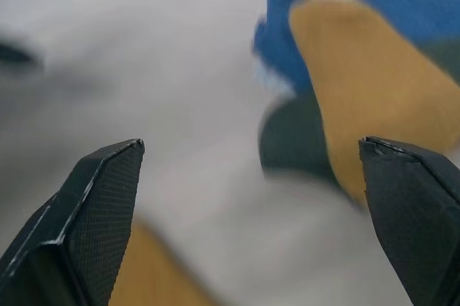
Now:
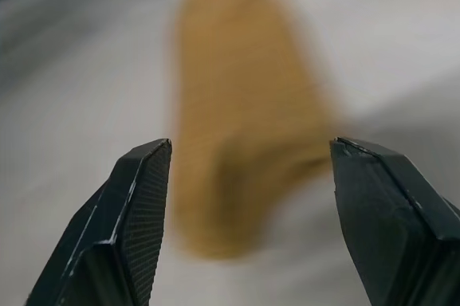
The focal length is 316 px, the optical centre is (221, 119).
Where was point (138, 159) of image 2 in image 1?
on the gripper
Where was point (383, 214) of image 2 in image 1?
on the gripper
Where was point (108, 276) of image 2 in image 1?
on the gripper
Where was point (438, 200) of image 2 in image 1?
on the gripper
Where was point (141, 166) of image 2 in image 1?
on the gripper
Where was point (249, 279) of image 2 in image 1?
out of view
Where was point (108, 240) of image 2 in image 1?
on the gripper
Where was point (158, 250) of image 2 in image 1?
on the gripper
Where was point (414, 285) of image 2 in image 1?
on the gripper
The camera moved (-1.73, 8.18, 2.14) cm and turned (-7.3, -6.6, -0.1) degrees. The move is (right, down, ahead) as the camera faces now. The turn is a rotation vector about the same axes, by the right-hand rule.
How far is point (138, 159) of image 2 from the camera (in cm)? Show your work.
In image 1: it moves with the camera, so can't triangulate
Depth by eye ≈ 7.7 cm
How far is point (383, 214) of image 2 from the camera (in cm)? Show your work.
In image 1: it moves with the camera, so can't triangulate
Depth by eye ≈ 6.7 cm
